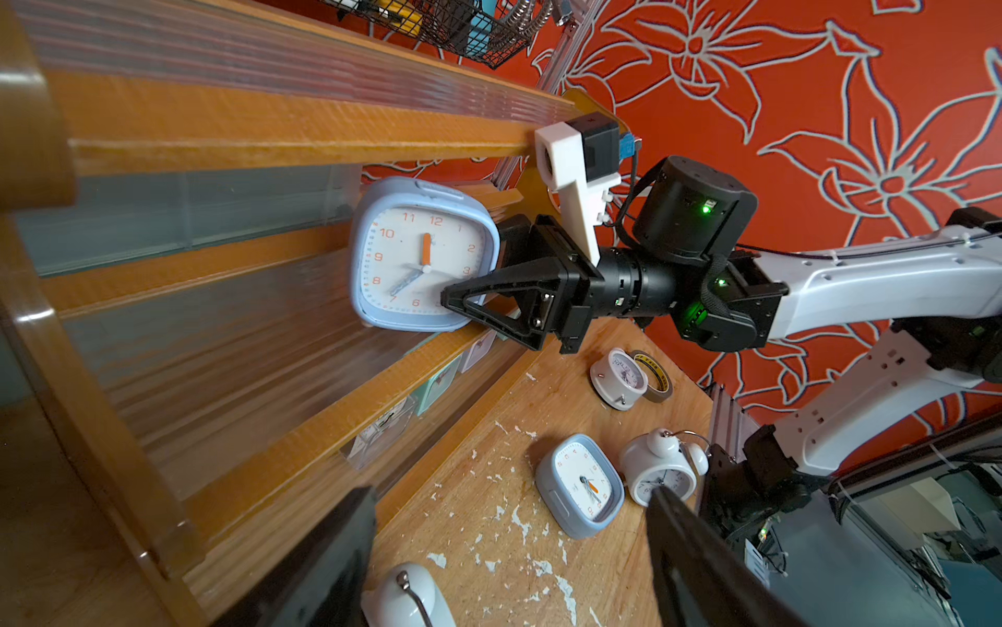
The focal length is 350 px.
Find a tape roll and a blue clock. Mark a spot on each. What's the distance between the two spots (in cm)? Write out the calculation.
Tape roll: pixel (659, 384), depth ≈ 67.8 cm
Blue clock: pixel (579, 484), depth ≈ 41.1 cm
Offset across the image ≈ 21.6 cm
Depth offset = 67.8 - 41.1 = 26.7 cm
Distance = √(offset across the image² + depth offset²) = √(21.6² + 26.7²) = 34.3 cm
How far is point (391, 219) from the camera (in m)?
0.217
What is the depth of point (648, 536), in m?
0.085
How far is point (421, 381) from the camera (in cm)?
23.2
